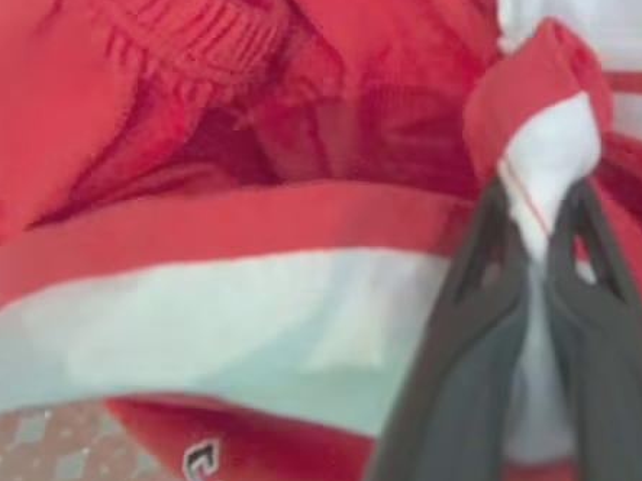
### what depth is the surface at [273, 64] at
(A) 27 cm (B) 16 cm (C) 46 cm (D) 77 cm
(B)

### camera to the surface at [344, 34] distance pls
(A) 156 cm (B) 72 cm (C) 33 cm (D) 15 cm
(D)

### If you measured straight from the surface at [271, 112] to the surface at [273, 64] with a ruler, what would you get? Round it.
1 cm.

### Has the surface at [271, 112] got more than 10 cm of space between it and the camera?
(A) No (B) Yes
(B)

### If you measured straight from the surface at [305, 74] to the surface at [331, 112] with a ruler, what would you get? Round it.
1 cm.

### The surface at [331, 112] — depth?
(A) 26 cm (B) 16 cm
(B)

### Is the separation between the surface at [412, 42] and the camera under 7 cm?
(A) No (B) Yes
(A)

